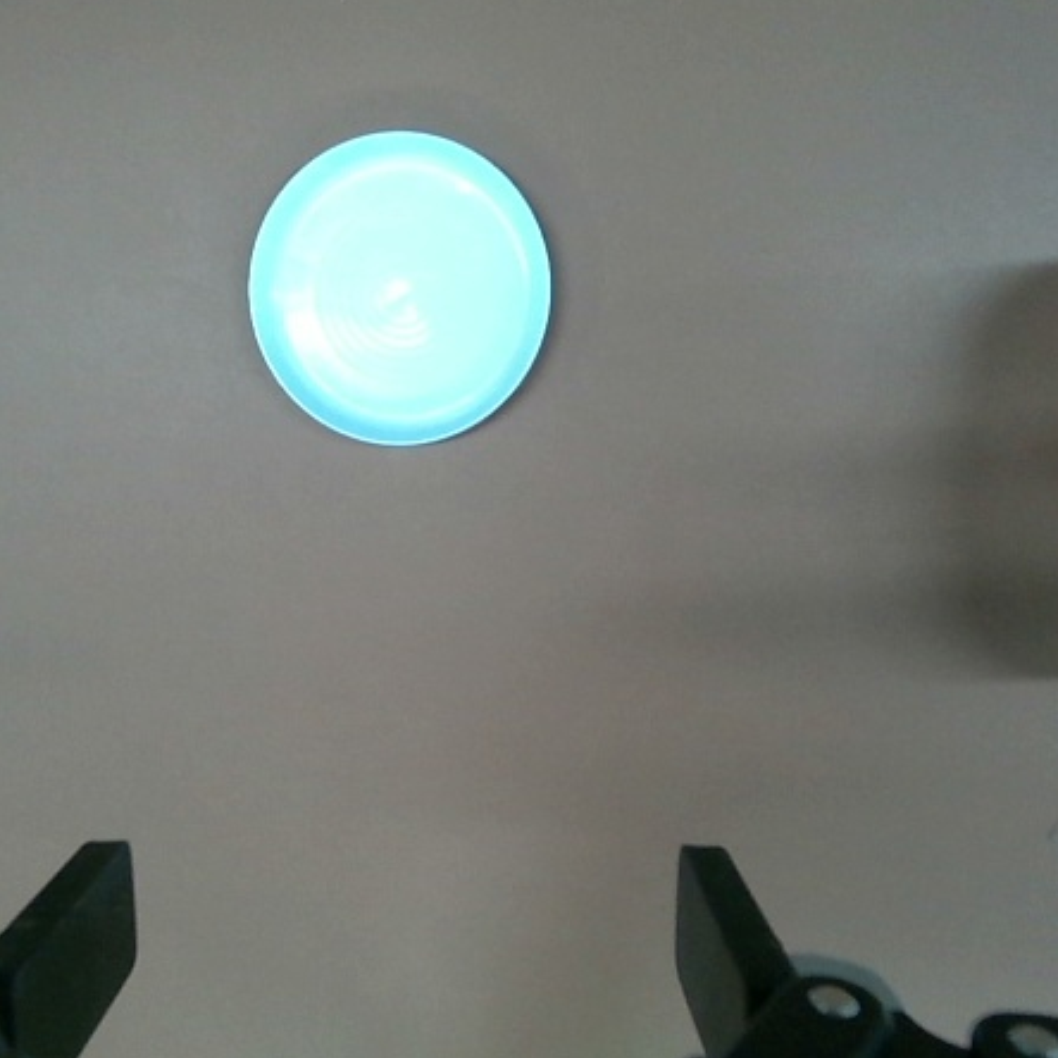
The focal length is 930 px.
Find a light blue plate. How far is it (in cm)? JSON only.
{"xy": [399, 270], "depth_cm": 57.0}
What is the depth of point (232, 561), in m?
0.617
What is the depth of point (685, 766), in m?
0.616
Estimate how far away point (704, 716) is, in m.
0.608
